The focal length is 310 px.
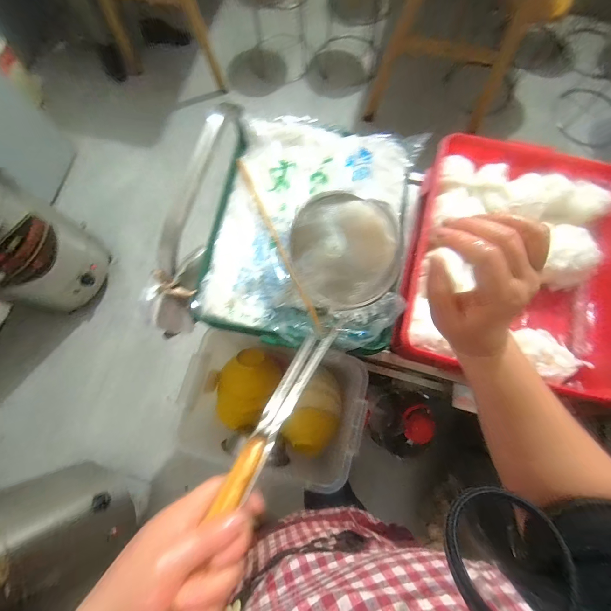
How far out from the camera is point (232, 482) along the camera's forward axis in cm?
25.8

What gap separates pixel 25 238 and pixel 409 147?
1213 mm

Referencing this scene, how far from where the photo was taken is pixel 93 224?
152.4cm

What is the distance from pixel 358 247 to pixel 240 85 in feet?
5.951

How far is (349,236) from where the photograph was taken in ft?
1.533

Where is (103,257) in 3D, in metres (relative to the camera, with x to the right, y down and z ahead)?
(-0.932, -0.223, 1.429)

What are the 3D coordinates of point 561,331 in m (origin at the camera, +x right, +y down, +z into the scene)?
(0.511, 0.053, 0.617)

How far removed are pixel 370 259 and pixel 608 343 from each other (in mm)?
455

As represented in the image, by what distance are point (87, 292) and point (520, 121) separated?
2.461 metres

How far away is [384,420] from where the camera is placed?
1059 mm

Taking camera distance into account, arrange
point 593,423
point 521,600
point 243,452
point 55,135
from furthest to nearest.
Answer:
point 55,135, point 593,423, point 243,452, point 521,600

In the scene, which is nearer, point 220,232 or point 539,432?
point 539,432

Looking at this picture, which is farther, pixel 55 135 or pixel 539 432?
pixel 55 135

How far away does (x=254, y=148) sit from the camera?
0.661m

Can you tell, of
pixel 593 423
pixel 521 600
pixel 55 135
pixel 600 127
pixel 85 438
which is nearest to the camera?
pixel 521 600

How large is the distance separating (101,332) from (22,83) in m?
1.389

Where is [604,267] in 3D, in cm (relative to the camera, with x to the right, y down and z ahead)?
(56.2, -7.2, 58.1)

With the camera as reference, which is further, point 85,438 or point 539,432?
point 85,438

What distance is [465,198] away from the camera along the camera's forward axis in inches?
24.30

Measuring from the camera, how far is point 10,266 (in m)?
1.027

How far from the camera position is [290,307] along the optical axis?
0.629 meters

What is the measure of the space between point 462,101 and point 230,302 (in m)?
1.728

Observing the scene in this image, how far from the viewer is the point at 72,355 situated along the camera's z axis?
1417 millimetres
